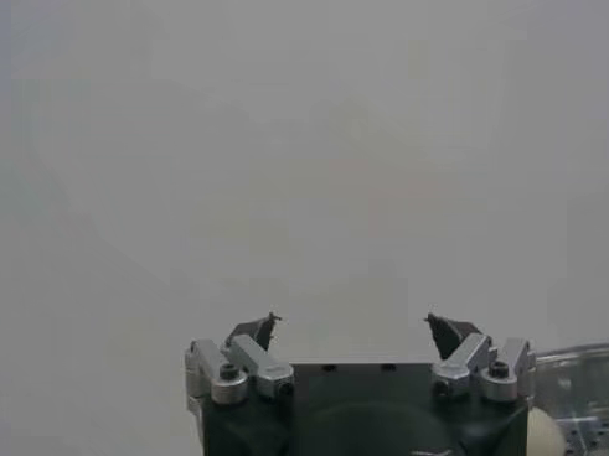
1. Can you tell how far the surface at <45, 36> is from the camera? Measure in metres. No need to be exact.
0.46m
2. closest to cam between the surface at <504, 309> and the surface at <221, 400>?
the surface at <221, 400>
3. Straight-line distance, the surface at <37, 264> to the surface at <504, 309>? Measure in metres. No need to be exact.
0.55m
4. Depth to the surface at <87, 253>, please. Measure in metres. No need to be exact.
0.48m
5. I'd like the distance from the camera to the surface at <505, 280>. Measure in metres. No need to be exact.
0.48m
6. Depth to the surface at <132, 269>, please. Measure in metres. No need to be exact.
0.48m
